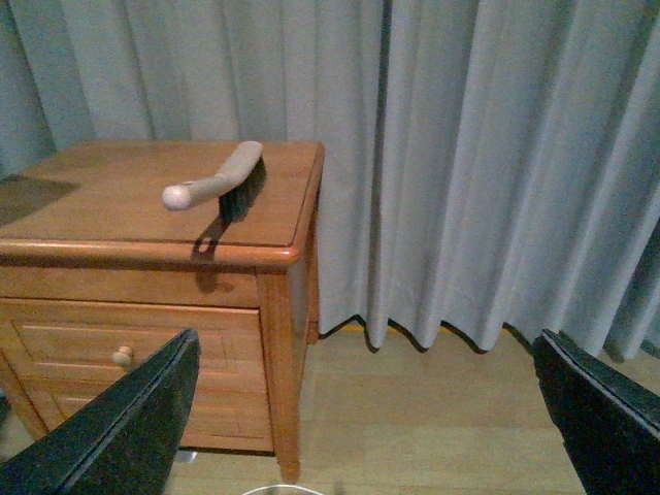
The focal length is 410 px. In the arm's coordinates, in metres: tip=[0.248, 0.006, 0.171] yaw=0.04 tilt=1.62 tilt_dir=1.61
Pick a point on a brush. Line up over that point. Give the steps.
Brush: pixel (216, 179)
Where the gripper would land: below the image
Offset right in the image ≈ -0.131 m
Offset up in the image ≈ 0.337 m
Image right, in the arm's axes = (cos(yaw), sin(yaw)) = (cos(0.04), sin(0.04)) = (0.999, 0.040)
Image up, in the arm's axes = (-sin(yaw), cos(yaw)) = (-0.040, 0.999)
Move = offset right * image right + offset up * image up = -0.131 * (0.999, 0.040) + 0.337 * (-0.040, 0.999) = (-0.144, 0.331) m
Goal = tip + move = (0.248, 0.006) + (-0.144, 0.331) = (0.104, 0.337) m
Distance to move = sqrt((-0.144)^2 + 0.331^2) = 0.361 m
Lined up already (within 0.02 m)? 0.361 >= 0.02, so no
